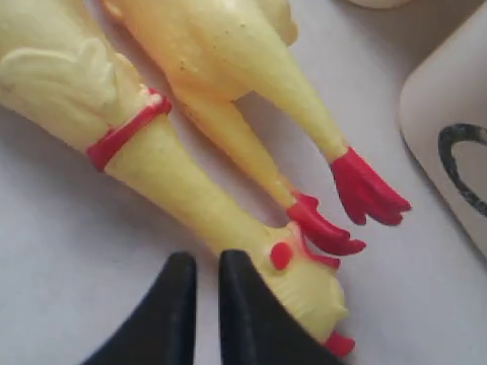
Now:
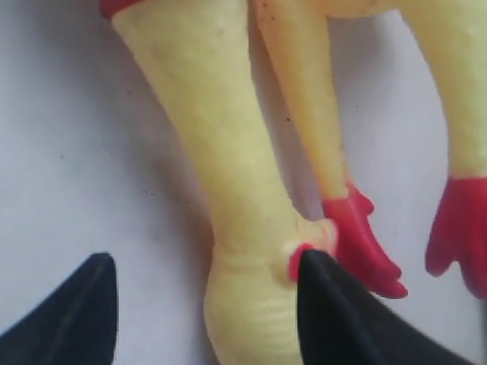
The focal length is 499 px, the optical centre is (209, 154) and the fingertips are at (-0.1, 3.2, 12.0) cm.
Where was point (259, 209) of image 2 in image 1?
[237, 235]
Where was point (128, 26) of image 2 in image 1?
[113, 171]
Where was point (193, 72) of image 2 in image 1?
[160, 177]
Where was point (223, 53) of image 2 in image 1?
[169, 159]
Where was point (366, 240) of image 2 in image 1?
[319, 223]
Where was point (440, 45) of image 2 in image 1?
[278, 98]
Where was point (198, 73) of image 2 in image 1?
[163, 176]
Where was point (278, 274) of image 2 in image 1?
[269, 269]
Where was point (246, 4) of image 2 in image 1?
[174, 125]
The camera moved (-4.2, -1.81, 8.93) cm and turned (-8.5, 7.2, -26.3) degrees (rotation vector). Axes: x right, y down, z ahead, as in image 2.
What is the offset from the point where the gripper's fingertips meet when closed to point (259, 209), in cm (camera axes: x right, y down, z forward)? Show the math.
Match in image 1: (237, 235)
Lens distortion: small
Without the rotation = (237, 235) rotated by (8.5, -7.2, 26.3) degrees = (154, 153)
Disparity in x = 154 - 259 = -105 px
Pixels from centre = 154 - 209 = -55 px
Depth = (focal length × move right - pixels from centre × move ahead) / disparity = (499 × (-4.2) - (-55) × 8.93) / (-105) = (-2095.8 - (-491.15)) / (-105) = -1604.65 / (-105) = 15.3 cm
Right of the camera = (x - centre x) × depth / focal length = (259 - 209) × 15.3 / 499 = 1.5 cm
Down from the camera = (y - centre y) × depth / focal length = (209 - 154) × 15.3 / 499 = 1.7 cm
Offset = (right, down, depth) - fingertips = (1.5, 1.7, 15.3) - (-0.1, 3.2, 12.0) = (1.6, -1.5, 3.3) cm
Is that point where the fingertips would close? no
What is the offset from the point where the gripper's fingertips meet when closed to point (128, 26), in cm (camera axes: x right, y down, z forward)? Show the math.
Match in image 1: (113, 171)
Lens distortion: small
Without the rotation = (113, 171) rotated by (8.5, -7.2, 26.3) degrees = (66, 37)
Disparity in x = 66 - 128 = -62 px
Pixels from centre = 66 - 209 = -143 px
Depth = (focal length × move right - pixels from centre × move ahead) / disparity = (499 × (-4.2) - (-143) × 8.93) / (-62) = (-2095.8 - (-1276.99)) / (-62) = -818.81 / (-62) = 13.2 cm
Right of the camera = (x - centre x) × depth / focal length = (128 - 209) × 13.2 / 499 = -2.1 cm
Down from the camera = (y - centre y) × depth / focal length = (26 - 154) × 13.2 / 499 = -3.4 cm
Offset = (right, down, depth) - fingertips = (-2.1, -3.4, 13.2) - (-0.1, 3.2, 12.0) = (-2.0, -6.6, 1.2) cm
Is that point where the fingertips would close? no
